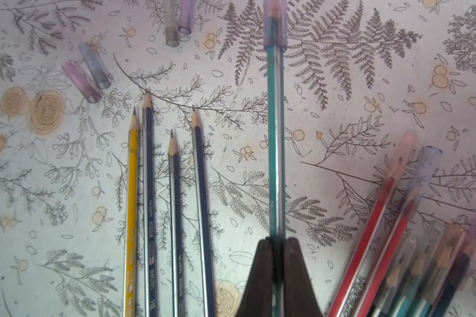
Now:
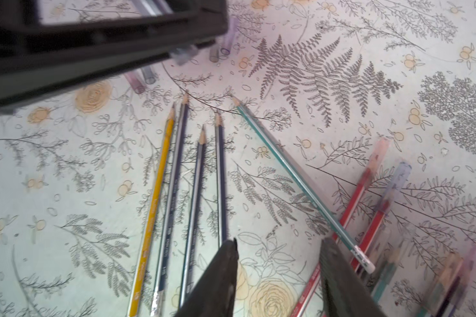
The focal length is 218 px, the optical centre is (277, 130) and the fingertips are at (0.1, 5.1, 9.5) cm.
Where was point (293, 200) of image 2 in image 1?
[290, 208]
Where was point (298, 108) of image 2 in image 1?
[283, 91]
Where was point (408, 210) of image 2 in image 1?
[436, 204]
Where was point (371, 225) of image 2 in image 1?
[394, 231]
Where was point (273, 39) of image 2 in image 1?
[243, 1]
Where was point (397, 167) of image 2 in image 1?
[420, 150]
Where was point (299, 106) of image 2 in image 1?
[286, 87]
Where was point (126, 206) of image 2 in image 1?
[104, 236]
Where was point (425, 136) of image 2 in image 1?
[456, 102]
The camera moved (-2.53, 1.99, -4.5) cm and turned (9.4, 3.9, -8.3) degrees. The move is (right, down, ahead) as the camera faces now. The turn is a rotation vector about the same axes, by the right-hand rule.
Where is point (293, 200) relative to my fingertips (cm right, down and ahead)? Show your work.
Match in image 1: (290, 208)
Lens distortion: small
Without the rotation = (290, 208) rotated by (-9.4, -3.9, 8.3) degrees = (261, 251)
Disparity in y = 251 - 200 = 51 px
Pixels from centre = 251 - 130 = 121 px
Depth = (focal length * move down - pixels from centre * move ahead) / disparity = (218 * 1.99 - 121 * (-4.5)) / 51 = (433.82 - (-544.5)) / 51 = 978.32 / 51 = 19.2 cm
Right of the camera ≈ 1.5 cm
Down from the camera ≈ 5.8 cm
Offset = (right, down, depth) - fingertips = (1.5, 5.8, 19.2) - (0.1, 5.1, 9.5) = (1.4, 0.7, 9.7) cm
Would the fingertips close on that exact spot? no
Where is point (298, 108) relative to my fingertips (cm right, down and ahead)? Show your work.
Match in image 1: (283, 91)
Lens distortion: small
Without the rotation = (283, 91) rotated by (-9.4, -3.9, 8.3) degrees = (271, 127)
Disparity in x = 271 - 298 = -27 px
Pixels from centre = 271 - 277 = -6 px
Depth = (focal length * move right - pixels from centre * move ahead) / disparity = (218 * (-2.53) - (-6) * (-4.5)) / (-27) = (-551.54 - 27) / (-27) = -578.54 / (-27) = 21.4 cm
Right of the camera ≈ 2.1 cm
Down from the camera ≈ -2.0 cm
Offset = (right, down, depth) - fingertips = (2.1, -2.0, 21.4) - (0.1, 5.1, 9.5) = (2.0, -7.1, 11.9) cm
Would the fingertips close on that exact spot? no
